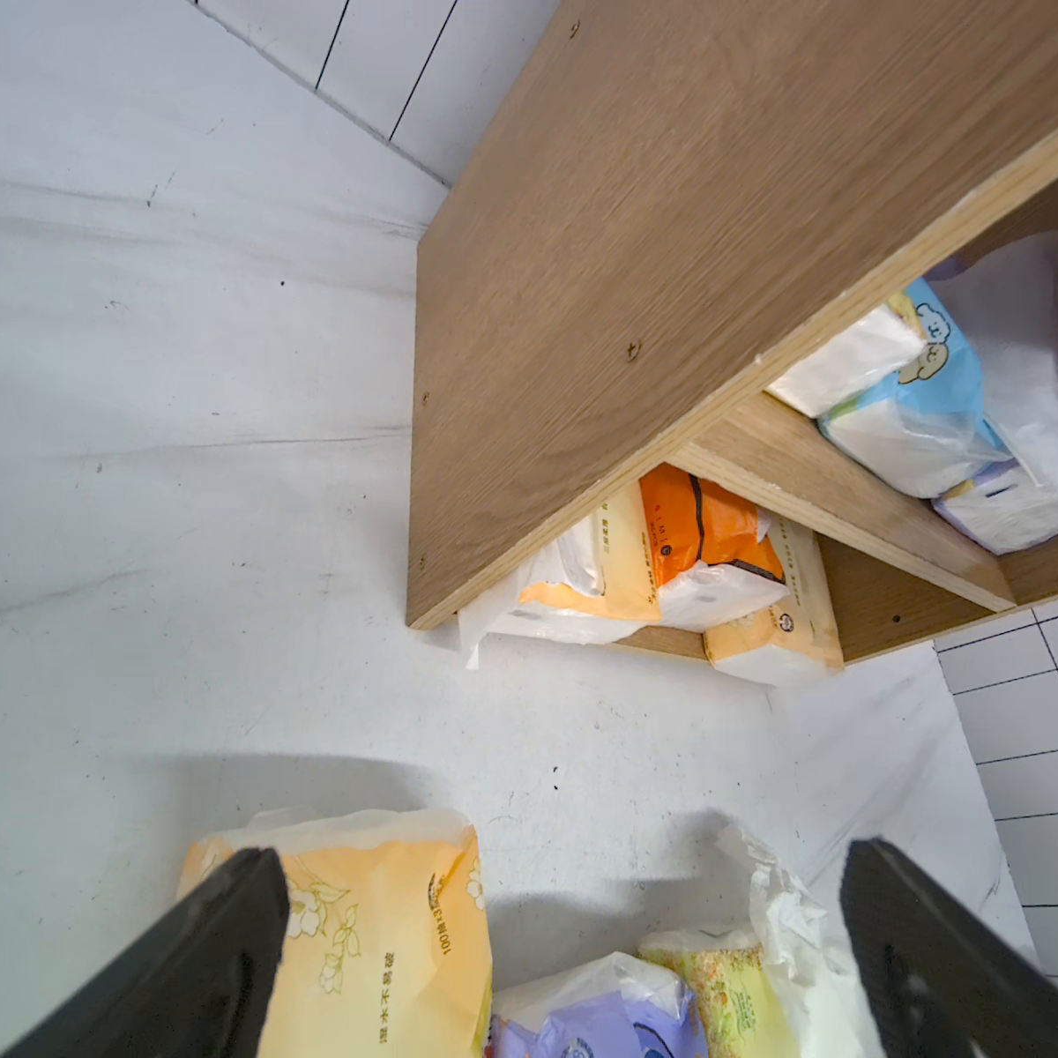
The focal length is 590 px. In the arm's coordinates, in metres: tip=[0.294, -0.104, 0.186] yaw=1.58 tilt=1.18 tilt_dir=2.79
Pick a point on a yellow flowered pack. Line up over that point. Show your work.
Yellow flowered pack: pixel (380, 986)
Where the gripper would land: (231, 907)
Offset right in the image ≈ 0.035 m
Offset up in the image ≈ -0.020 m
Image right, in the arm's axes = (cos(yaw), sin(yaw)) = (cos(1.58), sin(1.58)) = (-0.009, 1.000)
Image up, in the arm's axes = (-sin(yaw), cos(yaw)) = (-1.000, -0.009)
Move = offset right × image right + offset up × image up = 0.035 × (-0.009, 1.000) + (-0.020) × (-1.000, -0.009) = (0.020, 0.035) m
Goal = tip + move = (0.294, -0.104) + (0.020, 0.035) = (0.314, -0.069) m
Distance to move = √(0.020² + 0.035²) = 0.040 m
Lined up before moving (within 0.02 m)? 0.040 ≥ 0.02, so no
